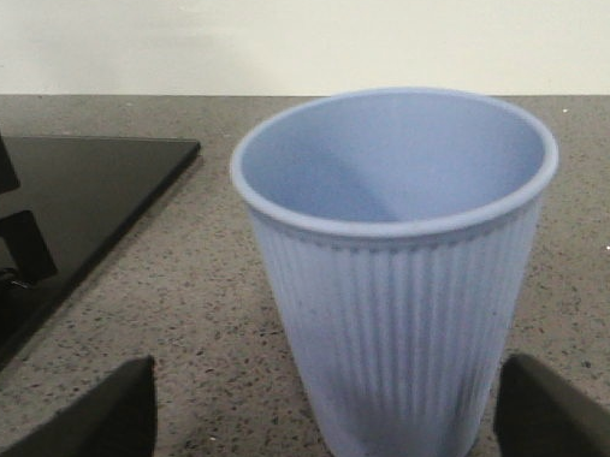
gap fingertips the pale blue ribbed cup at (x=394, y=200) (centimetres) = 9.6
